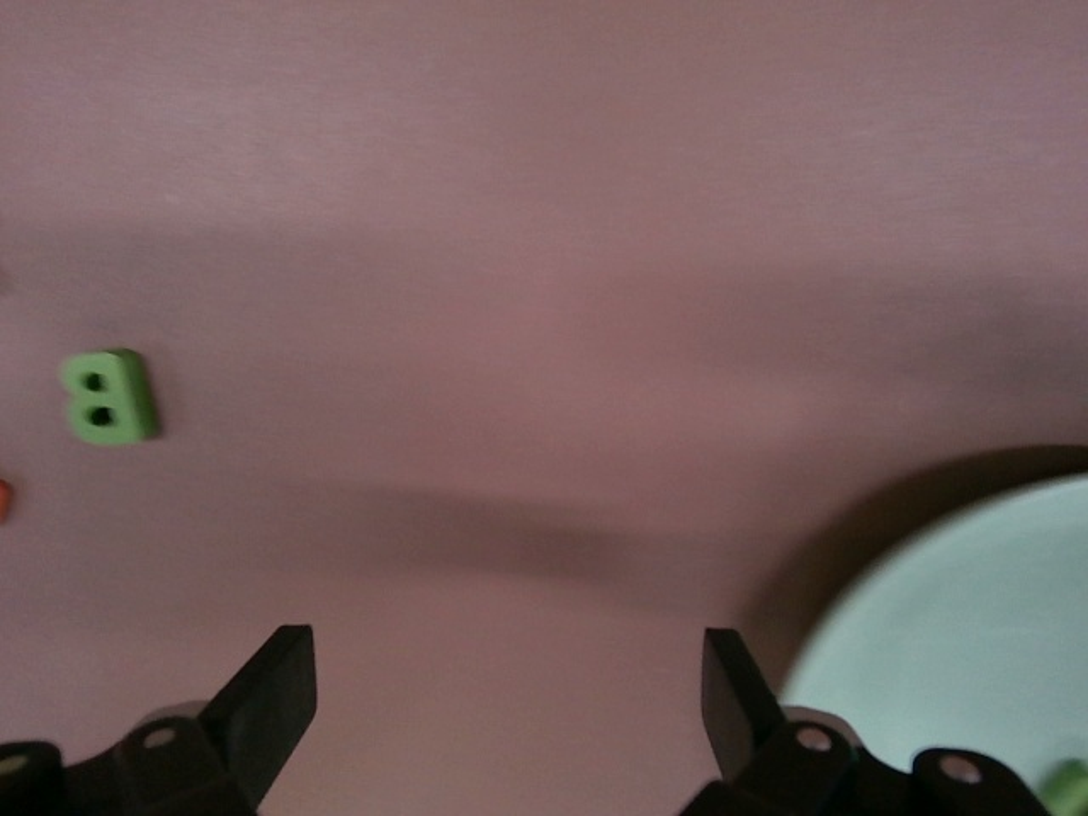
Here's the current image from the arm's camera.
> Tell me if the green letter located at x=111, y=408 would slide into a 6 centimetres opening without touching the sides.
yep
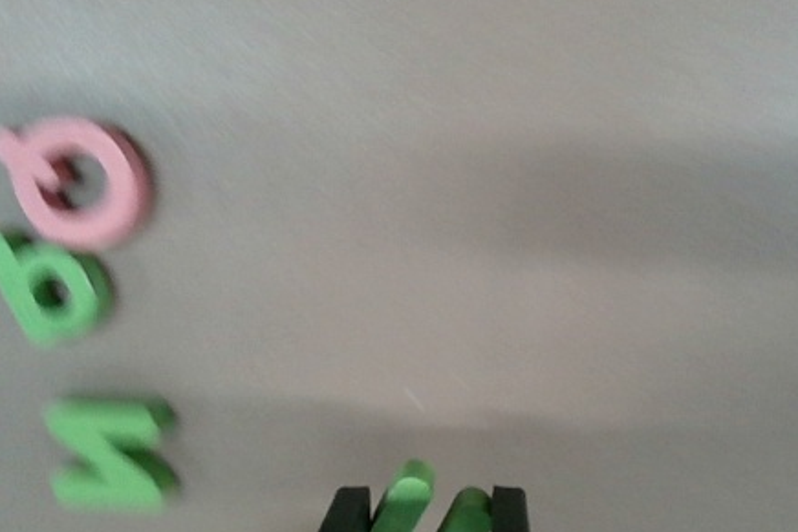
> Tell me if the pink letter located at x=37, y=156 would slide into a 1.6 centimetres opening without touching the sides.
nope
